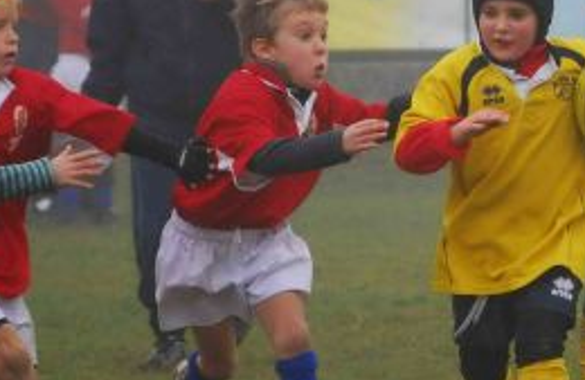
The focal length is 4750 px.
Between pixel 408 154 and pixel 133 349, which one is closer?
pixel 408 154

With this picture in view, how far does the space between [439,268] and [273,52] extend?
0.91m

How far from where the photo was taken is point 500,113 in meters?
13.6

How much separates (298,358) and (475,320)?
59 centimetres

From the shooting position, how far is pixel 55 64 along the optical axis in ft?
116

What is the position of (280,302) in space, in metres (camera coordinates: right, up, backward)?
(-0.04, -0.36, -15.15)

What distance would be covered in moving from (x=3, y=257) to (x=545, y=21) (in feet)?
6.00

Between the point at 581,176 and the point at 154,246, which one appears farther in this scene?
the point at 154,246

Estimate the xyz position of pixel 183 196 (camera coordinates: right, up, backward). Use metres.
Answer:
(-0.36, -0.02, -15.48)

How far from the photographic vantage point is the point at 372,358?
2165cm

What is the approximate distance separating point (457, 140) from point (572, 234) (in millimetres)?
1001

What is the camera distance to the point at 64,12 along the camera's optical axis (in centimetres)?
3473

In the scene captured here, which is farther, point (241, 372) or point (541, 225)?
point (241, 372)

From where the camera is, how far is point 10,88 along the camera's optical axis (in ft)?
48.5

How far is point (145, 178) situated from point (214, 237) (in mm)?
5308

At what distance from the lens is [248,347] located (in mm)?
22653

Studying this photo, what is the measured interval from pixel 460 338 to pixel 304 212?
19.6m

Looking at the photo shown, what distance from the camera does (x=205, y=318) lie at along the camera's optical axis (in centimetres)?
1570

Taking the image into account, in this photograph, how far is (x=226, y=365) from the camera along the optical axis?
16029 mm

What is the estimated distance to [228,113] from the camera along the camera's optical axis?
1510cm

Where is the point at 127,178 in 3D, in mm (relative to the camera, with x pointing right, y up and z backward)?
(-1377, 94, -39557)
